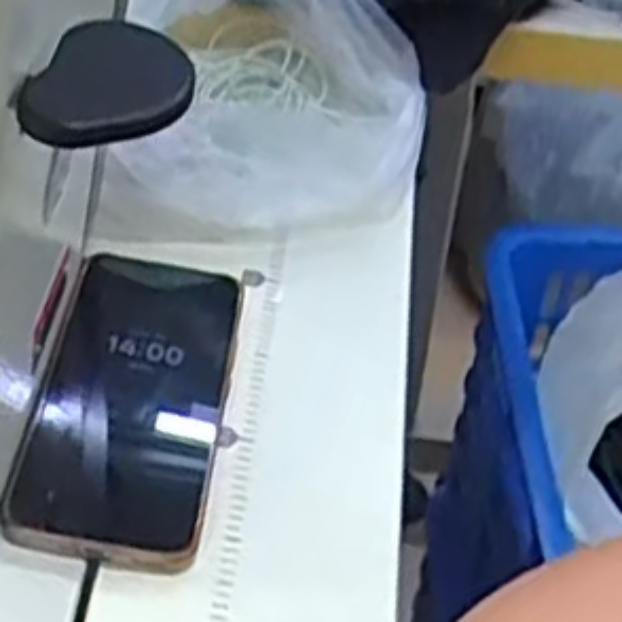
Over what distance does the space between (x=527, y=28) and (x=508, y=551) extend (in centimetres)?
32.0

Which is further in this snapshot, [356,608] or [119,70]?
[356,608]

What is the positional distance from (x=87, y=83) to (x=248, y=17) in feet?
1.170

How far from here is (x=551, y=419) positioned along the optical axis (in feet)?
2.407

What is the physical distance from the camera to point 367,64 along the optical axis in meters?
0.675

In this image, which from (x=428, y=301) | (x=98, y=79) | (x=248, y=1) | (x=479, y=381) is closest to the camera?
(x=98, y=79)

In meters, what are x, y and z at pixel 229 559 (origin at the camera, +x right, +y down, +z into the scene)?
(-0.031, 0.094, 0.486)

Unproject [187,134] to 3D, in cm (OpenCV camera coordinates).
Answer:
(-6.0, -8.5, 59.7)

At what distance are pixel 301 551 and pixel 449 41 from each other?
0.328 meters

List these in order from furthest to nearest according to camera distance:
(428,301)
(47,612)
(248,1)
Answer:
(428,301)
(248,1)
(47,612)

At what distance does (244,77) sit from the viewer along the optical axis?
68.2 cm

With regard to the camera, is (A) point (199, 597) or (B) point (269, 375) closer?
(A) point (199, 597)

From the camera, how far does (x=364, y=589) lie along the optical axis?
0.481m

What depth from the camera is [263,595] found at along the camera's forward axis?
47.8 centimetres

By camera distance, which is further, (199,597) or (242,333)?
(242,333)

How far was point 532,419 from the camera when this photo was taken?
769 mm

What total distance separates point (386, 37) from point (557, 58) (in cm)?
12.5

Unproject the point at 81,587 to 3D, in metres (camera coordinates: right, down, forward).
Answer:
(-0.085, 0.101, 0.470)

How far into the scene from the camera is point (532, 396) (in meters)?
0.773

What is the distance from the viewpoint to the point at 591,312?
0.752 meters

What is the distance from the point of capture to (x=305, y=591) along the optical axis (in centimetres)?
48.2

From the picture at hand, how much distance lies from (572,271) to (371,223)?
1.114ft

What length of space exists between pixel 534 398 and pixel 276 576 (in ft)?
1.074
